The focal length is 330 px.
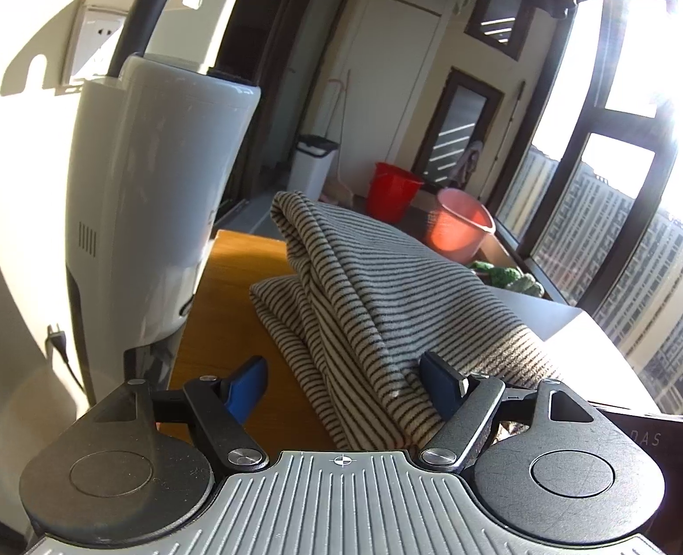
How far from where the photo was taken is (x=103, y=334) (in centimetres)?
24.3

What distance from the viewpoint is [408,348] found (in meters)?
0.142

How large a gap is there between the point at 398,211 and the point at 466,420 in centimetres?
213.8

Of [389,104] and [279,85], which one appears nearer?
[279,85]

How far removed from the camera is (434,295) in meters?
0.172

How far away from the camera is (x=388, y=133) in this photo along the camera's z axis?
2144mm

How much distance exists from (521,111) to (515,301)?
2312 mm

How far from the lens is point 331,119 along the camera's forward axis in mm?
2073

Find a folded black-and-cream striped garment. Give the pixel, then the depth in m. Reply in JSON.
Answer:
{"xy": [362, 290], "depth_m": 0.154}

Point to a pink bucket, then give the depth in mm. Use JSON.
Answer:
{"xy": [461, 224], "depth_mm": 1823}

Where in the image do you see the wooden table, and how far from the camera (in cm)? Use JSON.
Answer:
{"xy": [234, 308], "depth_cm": 22.7}

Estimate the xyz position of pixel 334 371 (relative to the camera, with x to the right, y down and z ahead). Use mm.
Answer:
(-3, 44, 151)

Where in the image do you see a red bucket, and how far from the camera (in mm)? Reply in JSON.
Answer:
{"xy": [391, 189], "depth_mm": 2049}

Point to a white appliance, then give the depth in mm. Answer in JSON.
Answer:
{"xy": [151, 189], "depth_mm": 191}

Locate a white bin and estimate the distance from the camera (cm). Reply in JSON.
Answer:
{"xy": [313, 161], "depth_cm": 174.7}

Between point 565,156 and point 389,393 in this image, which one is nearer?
point 389,393

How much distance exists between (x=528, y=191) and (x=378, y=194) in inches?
41.97

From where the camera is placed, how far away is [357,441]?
5.31 inches

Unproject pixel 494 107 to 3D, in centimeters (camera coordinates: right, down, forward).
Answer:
(111.5, -125.1, 200.8)

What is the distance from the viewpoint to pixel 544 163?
5.994 feet

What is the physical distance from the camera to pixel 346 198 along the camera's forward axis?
6.944 feet

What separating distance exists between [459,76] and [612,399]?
2340mm

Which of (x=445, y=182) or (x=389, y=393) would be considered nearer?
(x=389, y=393)
